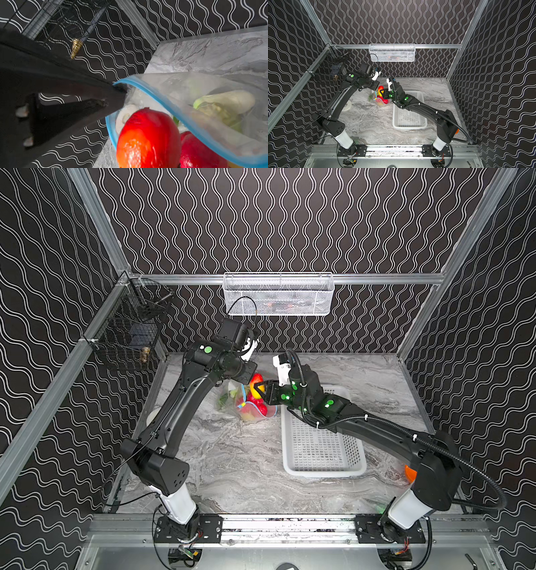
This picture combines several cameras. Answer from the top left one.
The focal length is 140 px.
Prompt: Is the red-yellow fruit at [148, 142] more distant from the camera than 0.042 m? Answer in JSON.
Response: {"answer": true}

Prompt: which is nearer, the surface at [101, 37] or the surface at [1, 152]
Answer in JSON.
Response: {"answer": "surface at [1, 152]"}

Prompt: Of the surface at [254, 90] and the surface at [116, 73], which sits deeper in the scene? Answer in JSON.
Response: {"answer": "surface at [116, 73]"}

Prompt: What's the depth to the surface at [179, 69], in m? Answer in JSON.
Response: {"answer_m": 0.505}

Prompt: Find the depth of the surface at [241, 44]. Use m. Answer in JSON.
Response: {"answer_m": 0.384}

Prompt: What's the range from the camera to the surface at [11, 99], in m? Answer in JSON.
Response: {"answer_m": 0.072}

